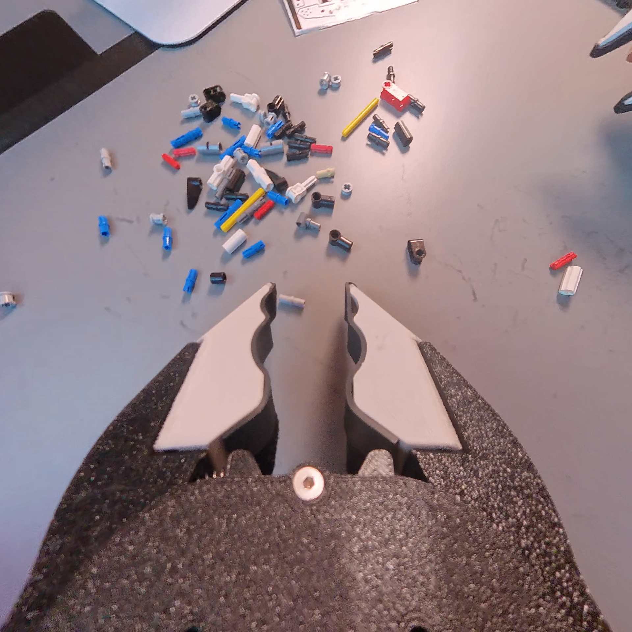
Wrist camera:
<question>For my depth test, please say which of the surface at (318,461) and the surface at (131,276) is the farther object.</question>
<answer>The surface at (131,276) lies farther out.</answer>
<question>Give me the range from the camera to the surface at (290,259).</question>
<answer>The depth is 17.3 centimetres.</answer>
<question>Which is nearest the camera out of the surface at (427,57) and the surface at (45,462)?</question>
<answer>The surface at (45,462) is closer.</answer>
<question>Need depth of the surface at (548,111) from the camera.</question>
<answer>That's 18.9 centimetres.</answer>
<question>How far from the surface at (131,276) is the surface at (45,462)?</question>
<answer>About 11.6 centimetres apart.</answer>
